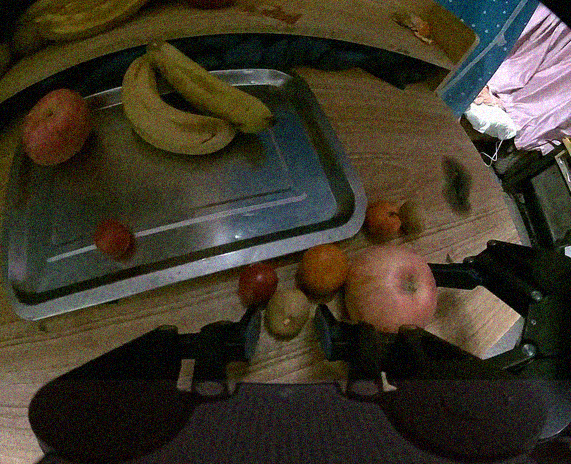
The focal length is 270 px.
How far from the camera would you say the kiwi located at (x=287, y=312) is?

15.2 cm

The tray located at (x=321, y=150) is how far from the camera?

22.2 cm

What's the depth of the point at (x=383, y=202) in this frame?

19.7 cm

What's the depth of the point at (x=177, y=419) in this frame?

4.5 cm

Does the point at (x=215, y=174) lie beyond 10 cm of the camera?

yes

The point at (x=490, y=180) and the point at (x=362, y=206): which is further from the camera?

the point at (x=490, y=180)

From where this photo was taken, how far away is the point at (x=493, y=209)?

27.3 cm

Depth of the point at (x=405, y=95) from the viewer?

30.1 cm

